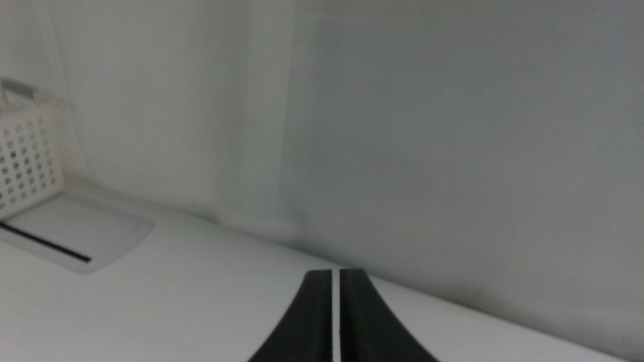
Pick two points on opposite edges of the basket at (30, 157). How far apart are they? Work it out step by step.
Actual span ≈ 18.3 cm
Edges: (31, 87), (31, 205)
Span in the image = 205 - 87 = 118 px
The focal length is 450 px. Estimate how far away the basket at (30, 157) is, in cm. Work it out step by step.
Distance from the camera = focal length * actual span / span in the image = 450 * 18.3 / 118 = 69.8 cm
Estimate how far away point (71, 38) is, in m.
0.63
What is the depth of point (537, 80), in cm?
45.0
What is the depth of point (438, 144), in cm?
51.5
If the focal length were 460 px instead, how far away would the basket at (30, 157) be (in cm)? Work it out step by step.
Distance from the camera = focal length * actual span / span in the image = 460 * 18.3 / 118 = 71.3 cm
